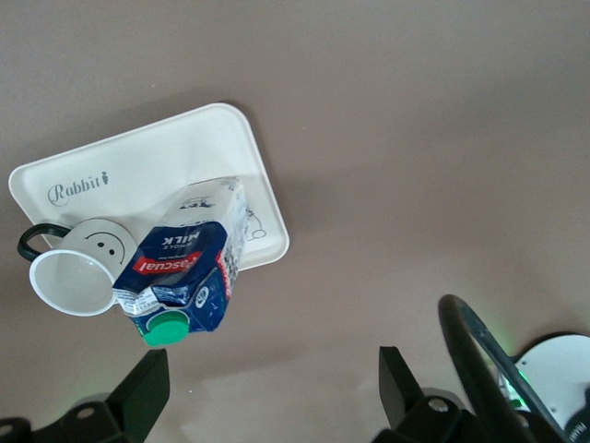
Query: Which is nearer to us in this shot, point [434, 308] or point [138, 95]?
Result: I'd say point [138, 95].
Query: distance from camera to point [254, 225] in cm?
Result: Approximately 47.6 cm.
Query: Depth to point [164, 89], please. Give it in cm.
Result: Maybe 39.8 cm.
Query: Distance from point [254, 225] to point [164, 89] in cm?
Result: Around 19.5 cm, point to point.
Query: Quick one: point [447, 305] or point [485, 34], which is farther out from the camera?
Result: Point [485, 34] is further.
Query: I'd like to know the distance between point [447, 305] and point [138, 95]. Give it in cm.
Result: My estimate is 39.4 cm.
